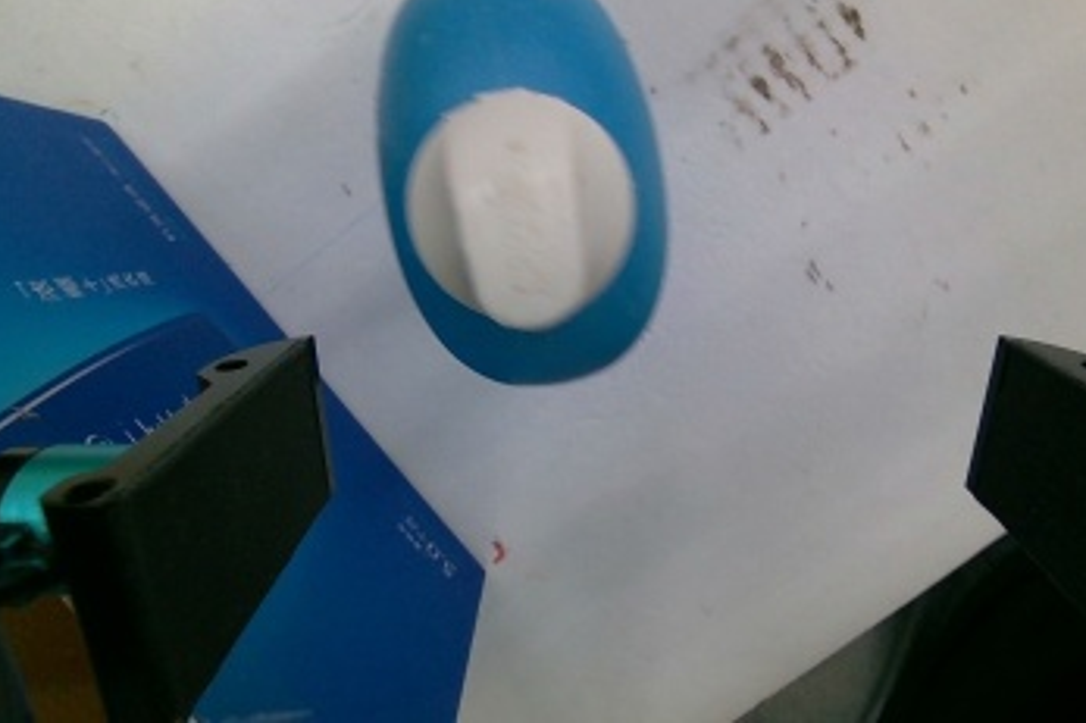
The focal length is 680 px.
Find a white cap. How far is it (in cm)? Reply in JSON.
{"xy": [521, 189], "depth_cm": 8.9}
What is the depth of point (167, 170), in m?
0.27
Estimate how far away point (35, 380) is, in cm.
15.4
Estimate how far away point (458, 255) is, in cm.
9.2
